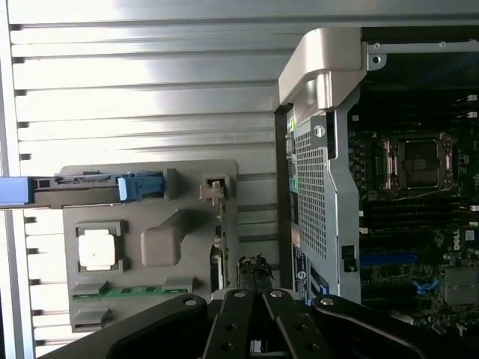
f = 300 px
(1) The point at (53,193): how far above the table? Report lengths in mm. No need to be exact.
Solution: 155 mm.
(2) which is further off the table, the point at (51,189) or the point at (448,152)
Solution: The point at (51,189).
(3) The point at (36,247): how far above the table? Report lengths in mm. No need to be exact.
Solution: 0 mm.
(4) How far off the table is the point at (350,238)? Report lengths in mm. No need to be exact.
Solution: 165 mm.
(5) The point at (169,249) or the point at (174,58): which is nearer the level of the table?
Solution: The point at (174,58).
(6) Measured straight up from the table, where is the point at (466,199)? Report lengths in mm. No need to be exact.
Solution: 16 mm.
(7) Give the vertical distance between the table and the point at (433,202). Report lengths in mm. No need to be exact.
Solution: 16 mm.
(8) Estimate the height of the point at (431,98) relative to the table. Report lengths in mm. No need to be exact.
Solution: 18 mm.
